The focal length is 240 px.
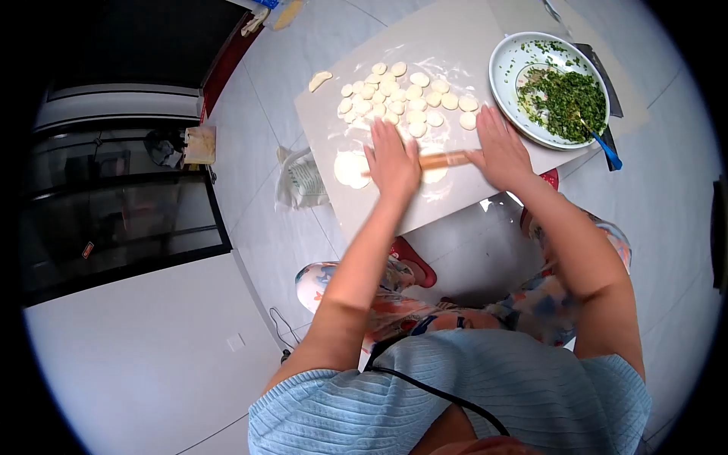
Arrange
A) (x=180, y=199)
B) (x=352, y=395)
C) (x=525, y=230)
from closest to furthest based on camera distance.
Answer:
(x=352, y=395)
(x=525, y=230)
(x=180, y=199)

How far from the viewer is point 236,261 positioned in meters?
1.420

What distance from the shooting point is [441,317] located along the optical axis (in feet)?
1.432

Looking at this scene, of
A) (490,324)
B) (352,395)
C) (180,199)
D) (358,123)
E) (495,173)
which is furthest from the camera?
(180,199)

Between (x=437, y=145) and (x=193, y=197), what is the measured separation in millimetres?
2077

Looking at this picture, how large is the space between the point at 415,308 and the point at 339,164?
15.25 inches

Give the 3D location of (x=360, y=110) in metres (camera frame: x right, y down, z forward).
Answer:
(-0.029, -0.284, 0.484)

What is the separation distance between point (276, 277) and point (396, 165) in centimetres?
109.0

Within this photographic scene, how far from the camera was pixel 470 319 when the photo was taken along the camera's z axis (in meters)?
0.406

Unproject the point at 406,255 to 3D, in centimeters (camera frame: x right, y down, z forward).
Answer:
(11.6, 7.2, 80.9)

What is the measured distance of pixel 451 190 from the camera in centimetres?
42.5

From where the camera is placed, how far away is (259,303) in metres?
1.342

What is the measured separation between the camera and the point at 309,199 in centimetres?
77.7

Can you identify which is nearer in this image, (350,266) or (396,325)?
(350,266)

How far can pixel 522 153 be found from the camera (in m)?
0.319

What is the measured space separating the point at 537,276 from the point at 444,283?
465 millimetres

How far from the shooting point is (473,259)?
0.747 m

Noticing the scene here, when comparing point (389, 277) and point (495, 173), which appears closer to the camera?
point (495, 173)

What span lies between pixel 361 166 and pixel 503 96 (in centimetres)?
34.2

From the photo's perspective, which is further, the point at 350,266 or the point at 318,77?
the point at 318,77

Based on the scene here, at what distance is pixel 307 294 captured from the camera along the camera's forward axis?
0.498 metres

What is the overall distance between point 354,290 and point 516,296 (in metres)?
0.329

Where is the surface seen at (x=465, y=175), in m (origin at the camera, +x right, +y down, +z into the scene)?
(0.171, -0.110, 0.405)
